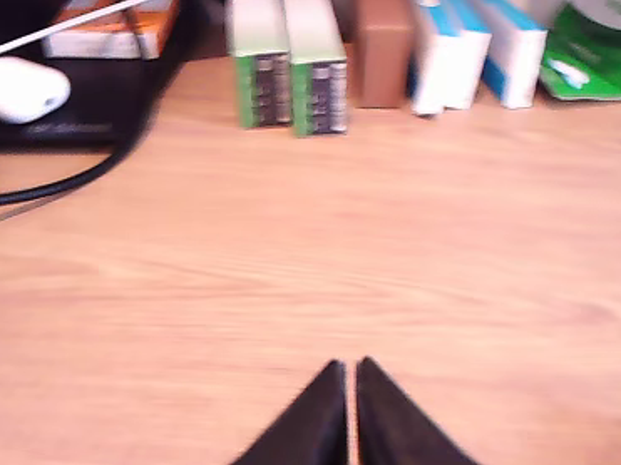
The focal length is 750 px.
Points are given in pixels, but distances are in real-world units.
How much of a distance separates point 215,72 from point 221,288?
0.248 metres

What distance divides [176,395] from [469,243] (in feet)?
0.525

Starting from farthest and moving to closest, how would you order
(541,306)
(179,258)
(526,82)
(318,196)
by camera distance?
(526,82) → (318,196) → (179,258) → (541,306)

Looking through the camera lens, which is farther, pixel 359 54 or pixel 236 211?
pixel 359 54

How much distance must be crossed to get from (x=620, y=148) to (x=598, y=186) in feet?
0.167

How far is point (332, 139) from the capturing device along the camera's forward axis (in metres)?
0.460

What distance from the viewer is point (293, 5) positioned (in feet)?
1.668

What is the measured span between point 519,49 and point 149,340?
0.968 ft

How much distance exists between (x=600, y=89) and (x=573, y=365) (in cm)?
25.9

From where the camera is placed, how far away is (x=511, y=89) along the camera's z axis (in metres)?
0.485

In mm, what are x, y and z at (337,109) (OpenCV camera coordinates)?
(16, -74, 453)

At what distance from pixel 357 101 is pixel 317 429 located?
1.350 ft

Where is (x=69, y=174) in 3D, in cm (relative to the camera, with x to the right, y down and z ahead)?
(-13.5, -3.3, 42.9)

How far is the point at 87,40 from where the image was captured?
514 mm

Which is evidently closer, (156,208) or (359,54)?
(156,208)

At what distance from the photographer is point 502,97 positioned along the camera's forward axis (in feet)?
1.618

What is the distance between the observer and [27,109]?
445 mm

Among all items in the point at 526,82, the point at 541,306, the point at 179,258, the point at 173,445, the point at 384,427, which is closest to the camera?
the point at 384,427

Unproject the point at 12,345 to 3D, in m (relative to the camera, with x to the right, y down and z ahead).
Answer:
(-0.122, 0.047, 0.317)

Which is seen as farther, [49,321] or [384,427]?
[49,321]

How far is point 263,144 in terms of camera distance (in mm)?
455

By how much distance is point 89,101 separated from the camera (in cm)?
47.1

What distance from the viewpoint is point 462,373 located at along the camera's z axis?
0.972 feet
